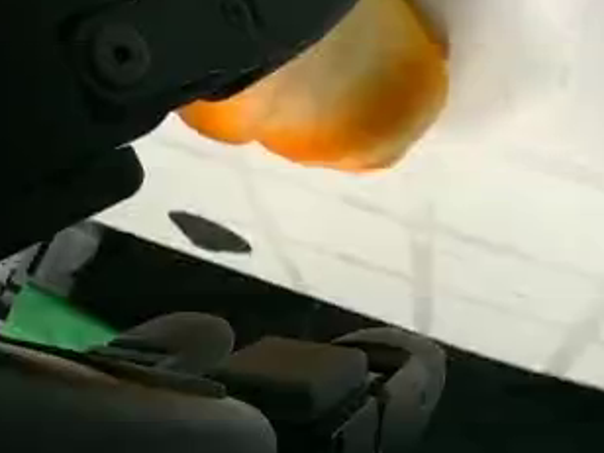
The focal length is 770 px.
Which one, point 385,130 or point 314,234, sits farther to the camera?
point 314,234

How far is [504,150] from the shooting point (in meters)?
0.25

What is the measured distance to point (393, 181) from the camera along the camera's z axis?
31.1 centimetres

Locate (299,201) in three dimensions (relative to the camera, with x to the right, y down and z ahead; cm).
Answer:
(-0.2, -1.3, 38.5)

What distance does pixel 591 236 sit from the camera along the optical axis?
0.943ft

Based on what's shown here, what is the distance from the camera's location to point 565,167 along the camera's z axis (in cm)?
24.5

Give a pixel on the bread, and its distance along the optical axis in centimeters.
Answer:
(344, 85), 18.7 centimeters

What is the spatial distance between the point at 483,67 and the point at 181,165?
0.23m

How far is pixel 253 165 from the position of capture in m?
0.36

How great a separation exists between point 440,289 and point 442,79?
0.793 ft

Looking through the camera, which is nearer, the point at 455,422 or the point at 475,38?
the point at 475,38

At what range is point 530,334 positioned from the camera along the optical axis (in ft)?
1.44

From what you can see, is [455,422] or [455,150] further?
[455,422]

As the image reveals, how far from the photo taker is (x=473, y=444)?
817mm

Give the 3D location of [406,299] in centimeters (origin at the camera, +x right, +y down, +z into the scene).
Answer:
(6.4, 4.5, 47.4)

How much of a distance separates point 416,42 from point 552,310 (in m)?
0.23

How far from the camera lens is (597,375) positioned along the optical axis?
46.9 cm

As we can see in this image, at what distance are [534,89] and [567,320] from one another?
210mm
